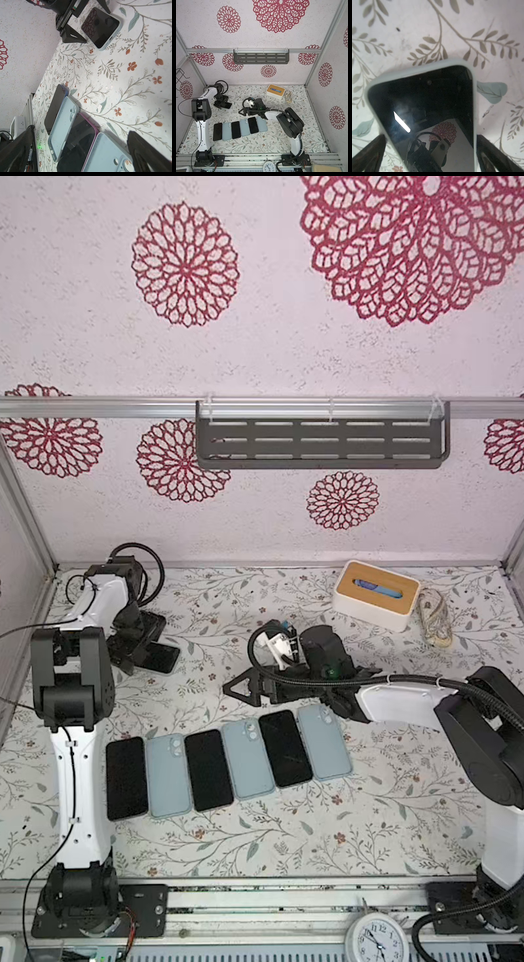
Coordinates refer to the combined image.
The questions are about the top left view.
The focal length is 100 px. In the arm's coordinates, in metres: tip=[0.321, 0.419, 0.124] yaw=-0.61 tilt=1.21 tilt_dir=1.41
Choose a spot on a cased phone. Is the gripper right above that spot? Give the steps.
Cased phone: at (100, 27)
Spot straight below the gripper: (129, 138)
Gap right in the picture ≈ -0.003 m
Gap up in the picture ≈ 0.241 m
Picture right, in the arm's axes = (cos(yaw), sin(yaw)) = (cos(-0.61), sin(-0.61)) = (0.820, -0.573)
Picture up, in the arm's axes = (-sin(yaw), cos(yaw)) = (0.573, 0.820)
Move = gap right × picture right + gap up × picture up = -0.003 × (0.820, -0.573) + 0.241 × (0.573, 0.820) = (0.136, 0.199) m
Goal = tip + move = (0.321, 0.419) + (0.136, 0.199) = (0.457, 0.618) m
Distance to move = √(0.136² + 0.199²) = 0.241 m
Lined up (within 0.02 m)? 0.241 ≥ 0.02, so no
